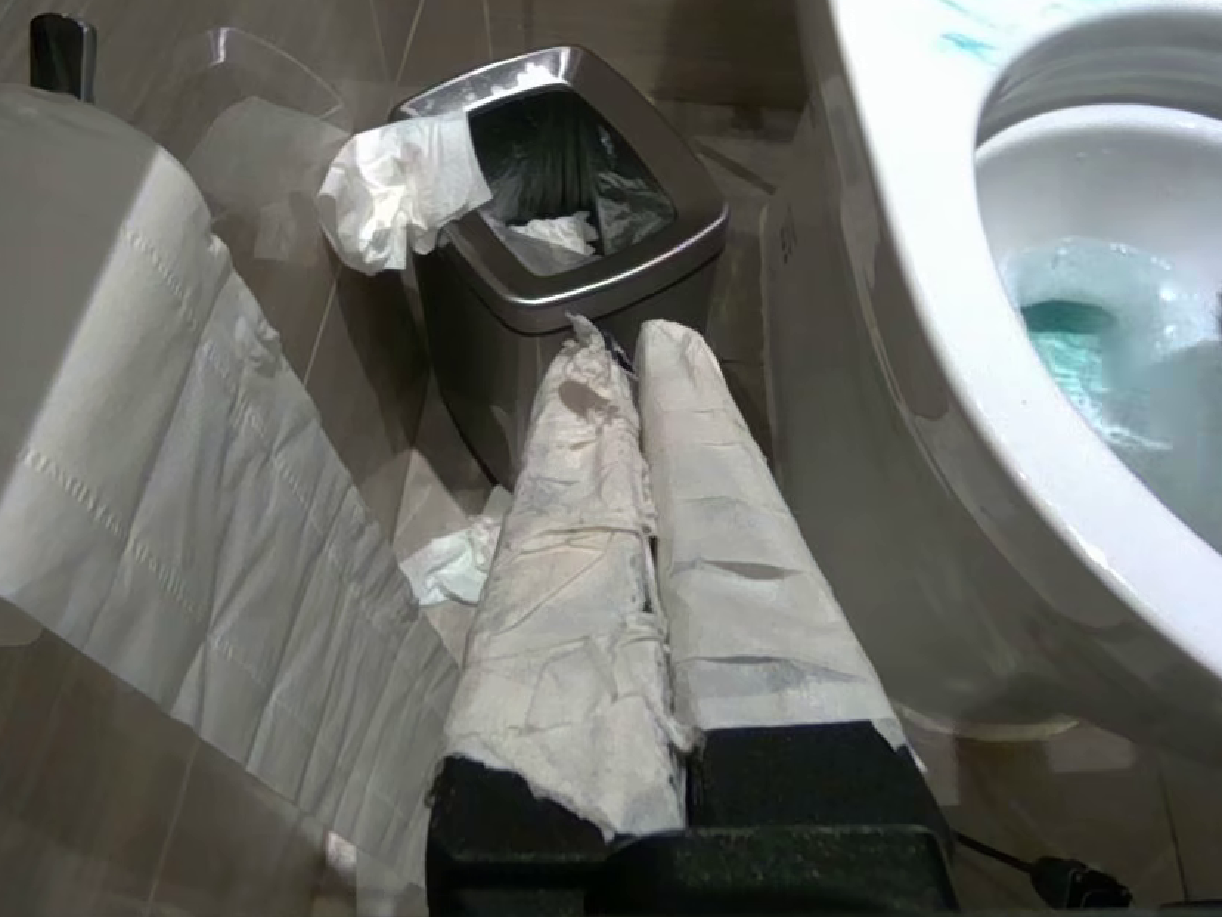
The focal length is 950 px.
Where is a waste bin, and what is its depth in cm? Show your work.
Location: (585, 158)
Edge pixels: (424, 314), (692, 153)
Size in the image = sqrt((692 - 424)^2 + (314 - 153)^2) = 313 px
True size ≈ 21.9 cm
Distance from the camera = focal length * true size / size in the image = 950 * 21.9 / 313 = 66.5 cm
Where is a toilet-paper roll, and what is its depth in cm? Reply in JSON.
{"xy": [34, 434], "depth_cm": 17.8}
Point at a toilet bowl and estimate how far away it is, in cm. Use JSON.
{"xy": [1143, 538], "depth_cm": 35.7}
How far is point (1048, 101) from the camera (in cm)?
56.2
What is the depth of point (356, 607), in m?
0.352
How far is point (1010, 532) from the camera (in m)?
0.386
